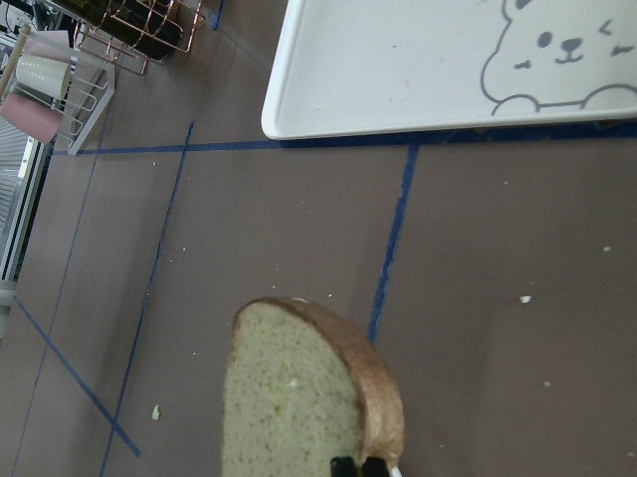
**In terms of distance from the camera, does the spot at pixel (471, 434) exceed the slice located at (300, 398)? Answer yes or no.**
Yes.

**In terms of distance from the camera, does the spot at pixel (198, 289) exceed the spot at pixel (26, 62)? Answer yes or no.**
No.

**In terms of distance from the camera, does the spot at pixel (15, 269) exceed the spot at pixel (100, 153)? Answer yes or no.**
Yes.

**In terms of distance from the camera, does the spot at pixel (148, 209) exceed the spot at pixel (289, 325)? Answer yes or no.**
Yes.

